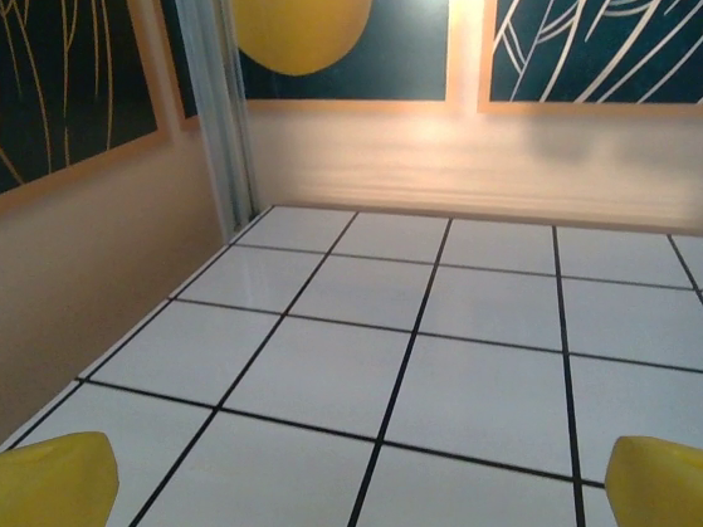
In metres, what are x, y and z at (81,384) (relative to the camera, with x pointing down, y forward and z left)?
(0.078, 0.318, 0.175)

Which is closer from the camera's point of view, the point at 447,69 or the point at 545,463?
the point at 545,463

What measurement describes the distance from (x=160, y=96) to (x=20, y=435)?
31.2 cm

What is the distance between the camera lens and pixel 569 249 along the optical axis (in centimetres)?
44.1

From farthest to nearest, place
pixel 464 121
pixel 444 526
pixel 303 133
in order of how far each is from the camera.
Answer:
pixel 303 133 → pixel 464 121 → pixel 444 526

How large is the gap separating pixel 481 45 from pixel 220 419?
38.6 centimetres

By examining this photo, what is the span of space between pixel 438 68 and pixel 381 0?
0.262 feet

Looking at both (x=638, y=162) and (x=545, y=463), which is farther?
(x=638, y=162)

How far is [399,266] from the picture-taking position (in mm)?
433

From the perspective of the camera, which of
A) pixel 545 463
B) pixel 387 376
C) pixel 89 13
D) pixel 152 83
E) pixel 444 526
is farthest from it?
pixel 152 83

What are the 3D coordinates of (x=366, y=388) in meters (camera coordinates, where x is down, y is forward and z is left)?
(0.076, 0.302, -0.009)

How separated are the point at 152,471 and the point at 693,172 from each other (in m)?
0.50

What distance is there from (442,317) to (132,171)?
0.29m

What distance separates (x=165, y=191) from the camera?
0.47 meters

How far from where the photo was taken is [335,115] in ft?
1.72

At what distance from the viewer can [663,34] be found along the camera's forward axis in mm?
411

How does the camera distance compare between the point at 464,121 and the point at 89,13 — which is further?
the point at 464,121

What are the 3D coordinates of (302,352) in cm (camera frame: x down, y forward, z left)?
(6.1, 33.6, 3.3)

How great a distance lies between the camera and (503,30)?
444 mm

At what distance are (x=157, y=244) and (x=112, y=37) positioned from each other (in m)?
0.18

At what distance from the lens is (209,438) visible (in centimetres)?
27.3

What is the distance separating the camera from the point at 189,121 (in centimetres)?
50.5

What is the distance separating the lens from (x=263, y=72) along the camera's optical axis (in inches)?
20.71
